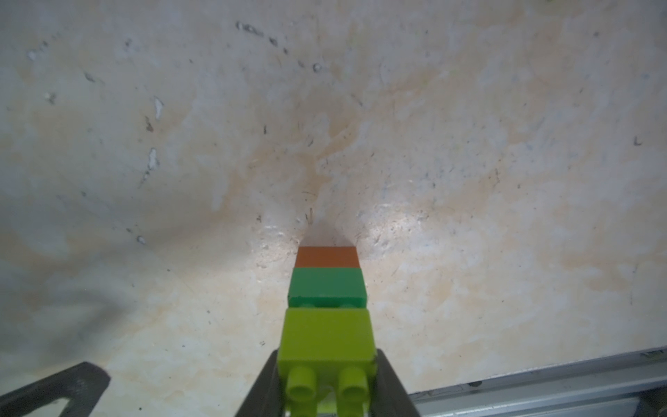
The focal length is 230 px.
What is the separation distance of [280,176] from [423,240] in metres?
0.075

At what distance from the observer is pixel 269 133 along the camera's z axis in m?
0.095

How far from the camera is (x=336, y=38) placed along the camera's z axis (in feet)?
0.275

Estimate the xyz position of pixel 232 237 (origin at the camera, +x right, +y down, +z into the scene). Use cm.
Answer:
(-4.7, 0.7, 11.3)

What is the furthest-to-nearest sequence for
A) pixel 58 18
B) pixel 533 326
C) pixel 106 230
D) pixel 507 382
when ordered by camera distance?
pixel 507 382, pixel 533 326, pixel 106 230, pixel 58 18

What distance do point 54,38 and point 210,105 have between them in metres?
0.053

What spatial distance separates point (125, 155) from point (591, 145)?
199mm

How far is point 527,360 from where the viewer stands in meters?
0.156

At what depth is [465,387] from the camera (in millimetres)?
168

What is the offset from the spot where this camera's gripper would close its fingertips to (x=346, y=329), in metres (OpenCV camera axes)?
(0.005, -0.020, -0.024)

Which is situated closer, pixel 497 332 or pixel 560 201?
pixel 560 201

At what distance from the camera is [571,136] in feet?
0.327

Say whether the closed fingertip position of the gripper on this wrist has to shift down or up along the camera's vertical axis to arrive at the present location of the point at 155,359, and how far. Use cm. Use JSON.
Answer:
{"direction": "down", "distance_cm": 2.9}

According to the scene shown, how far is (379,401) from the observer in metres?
0.069

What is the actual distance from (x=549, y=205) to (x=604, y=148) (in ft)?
0.094

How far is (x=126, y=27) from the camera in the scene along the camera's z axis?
0.265 feet

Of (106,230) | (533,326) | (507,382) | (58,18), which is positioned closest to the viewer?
(58,18)

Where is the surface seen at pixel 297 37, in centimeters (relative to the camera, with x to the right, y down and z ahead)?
(-1.1, -6.1, 8.3)

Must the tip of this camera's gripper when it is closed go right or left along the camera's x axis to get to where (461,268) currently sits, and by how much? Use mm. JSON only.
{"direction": "right", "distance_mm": 70}

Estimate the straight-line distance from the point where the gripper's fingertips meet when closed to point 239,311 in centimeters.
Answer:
6.3

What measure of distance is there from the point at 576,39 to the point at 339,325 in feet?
0.420

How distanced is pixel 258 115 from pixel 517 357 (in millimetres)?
206

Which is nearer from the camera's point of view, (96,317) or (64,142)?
(64,142)

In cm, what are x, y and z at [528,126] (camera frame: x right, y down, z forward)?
(8.3, -3.7, 9.7)

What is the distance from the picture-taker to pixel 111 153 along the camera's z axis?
0.096m

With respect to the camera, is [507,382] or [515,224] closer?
[515,224]

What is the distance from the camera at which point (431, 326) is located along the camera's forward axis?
0.460 feet
